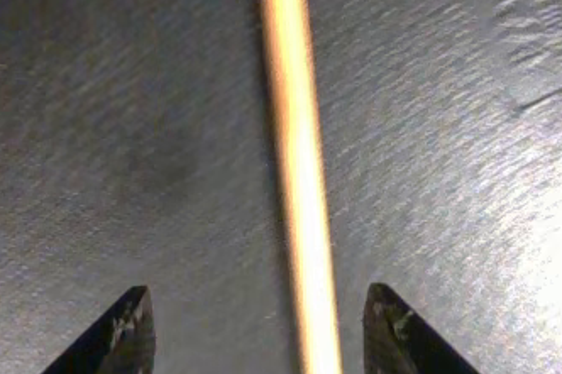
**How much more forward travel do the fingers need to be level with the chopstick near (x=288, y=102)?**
0.047 m.

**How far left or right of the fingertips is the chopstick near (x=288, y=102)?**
Right by 0.007 m.

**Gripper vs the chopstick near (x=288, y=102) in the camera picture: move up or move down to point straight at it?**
Up.

